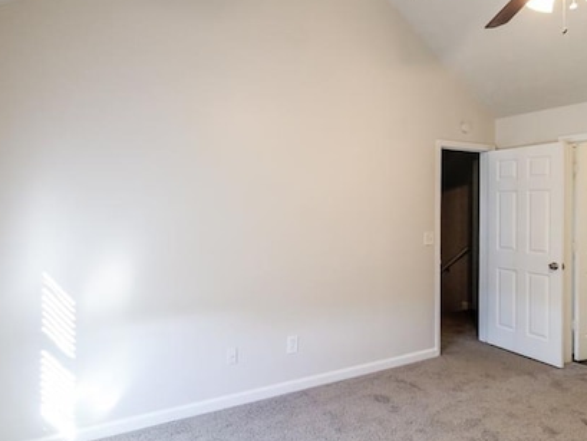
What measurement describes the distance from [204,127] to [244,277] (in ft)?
3.60

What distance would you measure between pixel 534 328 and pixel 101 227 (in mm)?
3853

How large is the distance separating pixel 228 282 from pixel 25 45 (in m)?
1.90

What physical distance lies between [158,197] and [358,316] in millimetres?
1941

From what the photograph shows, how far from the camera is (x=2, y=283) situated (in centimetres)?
222

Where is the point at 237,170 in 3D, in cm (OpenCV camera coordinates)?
(-41, -36, 293)

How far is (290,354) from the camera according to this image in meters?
3.22

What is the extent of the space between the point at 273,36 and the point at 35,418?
2921 millimetres

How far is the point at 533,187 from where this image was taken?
4041mm

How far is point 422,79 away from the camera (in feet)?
12.7

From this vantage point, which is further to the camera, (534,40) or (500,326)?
(500,326)

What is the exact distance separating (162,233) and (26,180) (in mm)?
830

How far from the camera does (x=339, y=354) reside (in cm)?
346

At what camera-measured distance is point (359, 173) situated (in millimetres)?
3520

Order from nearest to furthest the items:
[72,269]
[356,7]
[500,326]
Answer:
[72,269], [356,7], [500,326]

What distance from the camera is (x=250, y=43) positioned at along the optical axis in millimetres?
2949

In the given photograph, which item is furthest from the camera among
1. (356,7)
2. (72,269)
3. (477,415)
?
(356,7)

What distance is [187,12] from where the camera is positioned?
2.70m

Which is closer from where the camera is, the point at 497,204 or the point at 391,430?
the point at 391,430

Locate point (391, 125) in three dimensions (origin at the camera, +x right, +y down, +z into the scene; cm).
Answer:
(85, -84, 369)

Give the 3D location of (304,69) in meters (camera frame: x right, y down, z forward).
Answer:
(0.08, -1.17, 3.21)

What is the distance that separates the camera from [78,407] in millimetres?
2439

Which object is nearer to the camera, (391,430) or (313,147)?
(391,430)
